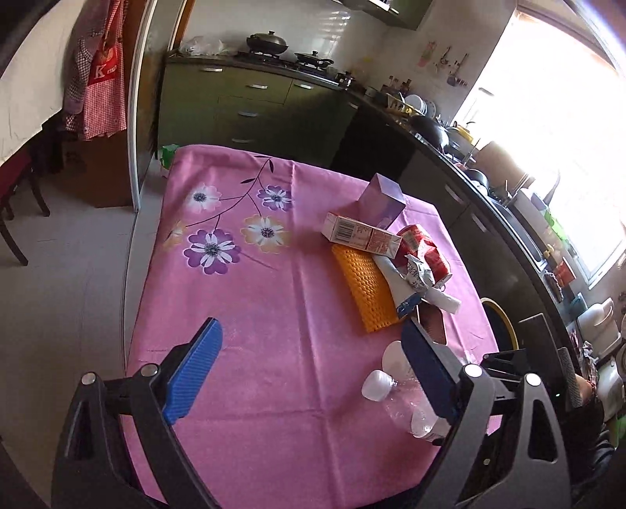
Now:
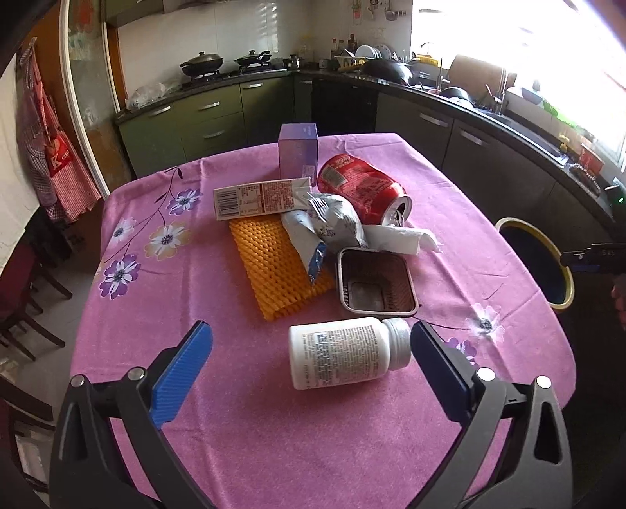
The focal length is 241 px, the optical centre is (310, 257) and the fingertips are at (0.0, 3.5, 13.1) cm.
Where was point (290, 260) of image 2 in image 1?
[385, 295]
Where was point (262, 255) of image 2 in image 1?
[368, 284]
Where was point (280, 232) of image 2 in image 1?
[375, 269]
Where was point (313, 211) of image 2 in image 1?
[414, 270]
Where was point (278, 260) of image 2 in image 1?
[378, 292]
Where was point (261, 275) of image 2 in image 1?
[369, 300]
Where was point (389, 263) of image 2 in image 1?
[434, 314]
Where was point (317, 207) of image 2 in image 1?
[419, 269]
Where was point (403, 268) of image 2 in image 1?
[440, 319]
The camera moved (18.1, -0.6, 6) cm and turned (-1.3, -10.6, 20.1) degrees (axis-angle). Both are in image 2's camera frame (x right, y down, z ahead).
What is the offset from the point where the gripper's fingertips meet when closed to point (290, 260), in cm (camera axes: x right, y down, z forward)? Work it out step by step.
Same point in image 1: (385, 295)
Lens distortion: small
Corrected for the turn = (385, 295) rotated by (1.3, 10.6, -20.1) degrees = (445, 254)
Shift in x = 445 - 290 = 155 px
Pixels from centre = 445 - 310 = 135 px
Depth = (focal length * move right - pixels from centre * move ahead) / shift = (241 * 18.1 - 135 * 6) / 155 = (4362.1 - 810) / 155 = 3552.1 / 155 = 22.9 cm
Right of the camera = (x - centre x) * depth / focal length = (290 - 310) * 22.9 / 241 = -1.9 cm
Down from the camera = (y - centre y) * depth / focal length = (260 - 257) * 22.9 / 241 = 0.3 cm
From the fingertips = (right, down, depth) - fingertips = (-1.9, 0.3, 22.9) - (0.0, 3.5, 13.1) = (-1.9, -3.2, 9.8) cm
Would closing now pinch that exact spot? no
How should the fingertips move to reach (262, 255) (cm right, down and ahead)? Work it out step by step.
Same point in image 1: (368, 284)
Lens distortion: small
Corrected for the turn = (368, 284) rotated by (1.3, 10.6, -20.1) degrees = (422, 249)
Shift in x = 422 - 262 = 160 px
Pixels from centre = 422 - 310 = 112 px
Depth = (focal length * move right - pixels from centre * move ahead) / shift = (241 * 18.1 - 112 * 6) / 160 = (4362.1 - 672) / 160 = 3690.1 / 160 = 23.1 cm
Right of the camera = (x - centre x) * depth / focal length = (262 - 310) * 23.1 / 241 = -4.6 cm
Down from the camera = (y - centre y) * depth / focal length = (255 - 257) * 23.1 / 241 = -0.2 cm
From the fingertips = (right, down, depth) - fingertips = (-4.6, -0.2, 23.1) - (0.0, 3.5, 13.1) = (-4.6, -3.7, 10.0) cm
Would closing now pinch that exact spot? no
